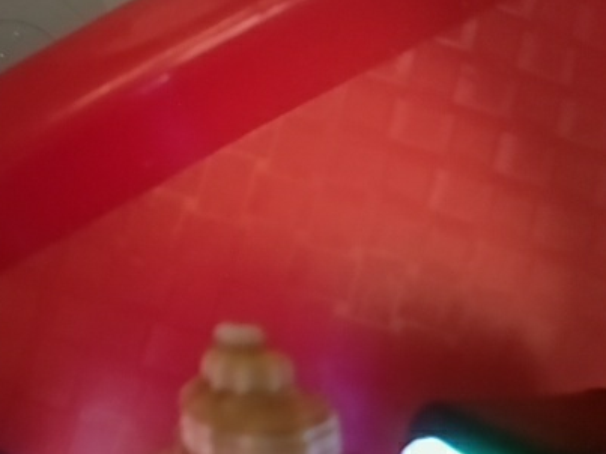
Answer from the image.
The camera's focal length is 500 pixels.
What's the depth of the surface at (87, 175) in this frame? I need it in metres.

0.063 m.

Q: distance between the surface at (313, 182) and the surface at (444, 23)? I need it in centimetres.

3.0 cm.

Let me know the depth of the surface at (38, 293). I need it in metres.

0.066 m.

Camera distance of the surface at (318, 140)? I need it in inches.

2.9 in.

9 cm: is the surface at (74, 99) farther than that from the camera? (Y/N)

N.

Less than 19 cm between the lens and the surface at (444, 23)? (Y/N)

Y.

